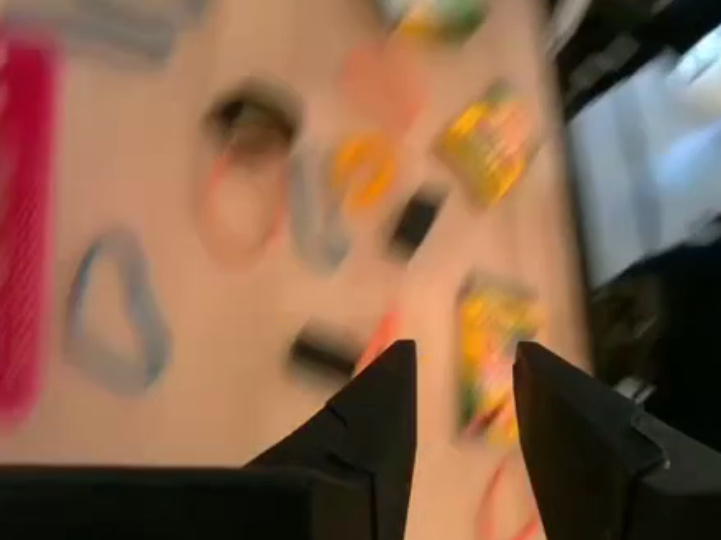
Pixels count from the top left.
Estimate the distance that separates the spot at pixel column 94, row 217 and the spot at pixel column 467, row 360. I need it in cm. 24.2 centimeters
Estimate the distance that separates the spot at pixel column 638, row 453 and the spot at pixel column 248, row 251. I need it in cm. 27.5 centimeters
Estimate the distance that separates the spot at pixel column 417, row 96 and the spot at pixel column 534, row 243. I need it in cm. 16.2 centimeters
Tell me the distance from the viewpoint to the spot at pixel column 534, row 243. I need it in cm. 45.8 centimeters
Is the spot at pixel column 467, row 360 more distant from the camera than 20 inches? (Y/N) N
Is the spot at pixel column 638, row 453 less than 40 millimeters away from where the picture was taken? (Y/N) N
